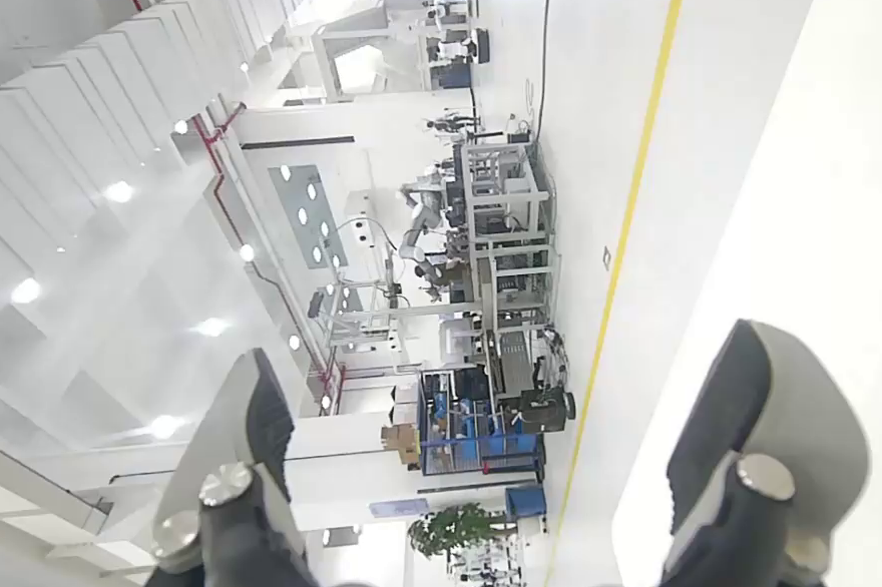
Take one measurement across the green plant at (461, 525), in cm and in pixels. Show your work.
Actual span ≈ 109.0 cm
Edges: (410, 542), (492, 515)
Apparent span = √((492 − 410)² + (542 − 515)²) = 86 px
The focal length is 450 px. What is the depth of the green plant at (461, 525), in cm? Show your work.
Depth = focal length × actual span ÷ apparent span = 450 × 109.0 ÷ 86 = 570.3 cm
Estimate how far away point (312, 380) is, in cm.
733.5
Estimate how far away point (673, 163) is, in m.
1.878
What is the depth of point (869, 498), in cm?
27.1
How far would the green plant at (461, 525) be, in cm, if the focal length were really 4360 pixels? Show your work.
Depth = focal length × actual span ÷ apparent span = 4360 × 109.0 ÷ 86 = 5526.0 cm
